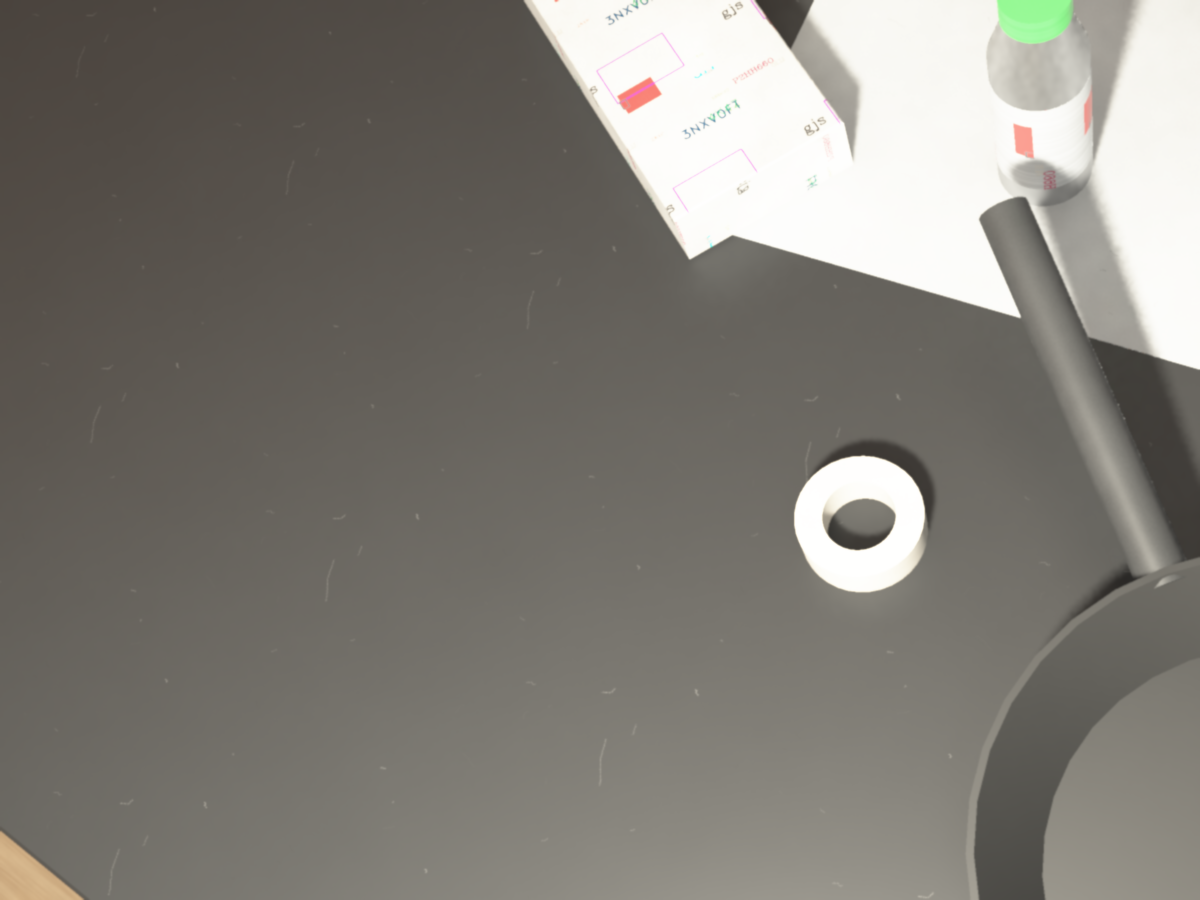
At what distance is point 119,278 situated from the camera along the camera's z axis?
98.7 centimetres

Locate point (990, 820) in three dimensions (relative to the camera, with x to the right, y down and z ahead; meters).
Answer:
(0.150, 0.142, 0.734)

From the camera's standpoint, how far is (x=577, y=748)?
2.705 ft

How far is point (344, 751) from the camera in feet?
2.789

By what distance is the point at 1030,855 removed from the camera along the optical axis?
74.9 cm

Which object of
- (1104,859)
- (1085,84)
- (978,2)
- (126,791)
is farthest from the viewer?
(978,2)

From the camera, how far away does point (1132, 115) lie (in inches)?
34.77

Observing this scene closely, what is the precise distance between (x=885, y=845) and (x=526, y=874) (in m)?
0.151

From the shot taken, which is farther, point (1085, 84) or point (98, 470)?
point (98, 470)

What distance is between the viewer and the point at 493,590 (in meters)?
0.864

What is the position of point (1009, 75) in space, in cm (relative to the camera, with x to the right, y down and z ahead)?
(17.0, -15.6, 79.4)

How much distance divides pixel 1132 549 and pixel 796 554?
14.8cm

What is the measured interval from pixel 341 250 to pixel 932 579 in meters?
0.345

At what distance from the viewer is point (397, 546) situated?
885mm

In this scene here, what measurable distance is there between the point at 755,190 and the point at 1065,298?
167mm

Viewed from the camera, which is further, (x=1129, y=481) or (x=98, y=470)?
(x=98, y=470)

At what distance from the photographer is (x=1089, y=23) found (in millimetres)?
909

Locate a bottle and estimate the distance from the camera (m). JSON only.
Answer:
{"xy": [1041, 100], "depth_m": 0.799}
